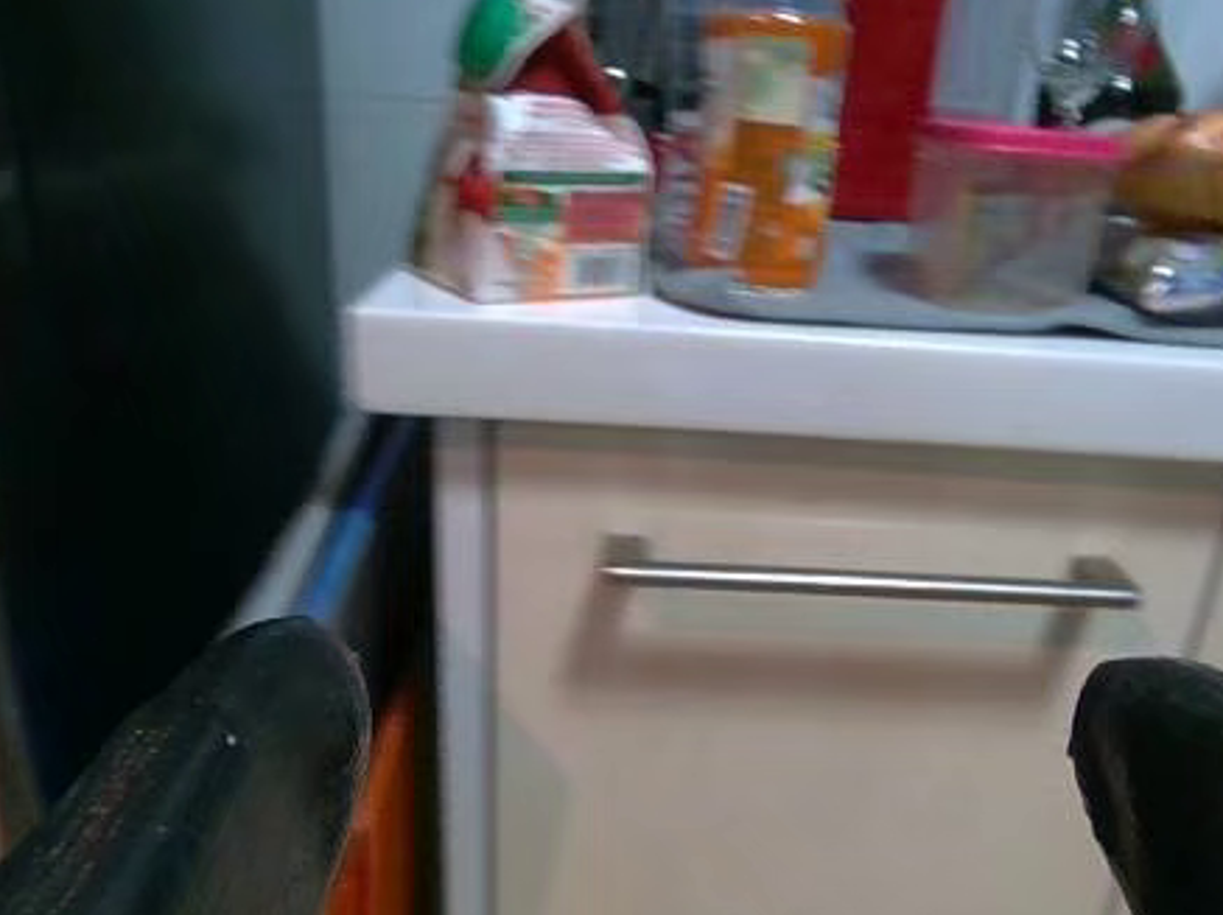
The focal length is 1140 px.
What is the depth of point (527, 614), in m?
0.432
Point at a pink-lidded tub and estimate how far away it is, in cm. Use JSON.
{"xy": [1008, 202], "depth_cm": 41.0}
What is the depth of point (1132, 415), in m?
0.400
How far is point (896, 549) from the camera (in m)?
0.426
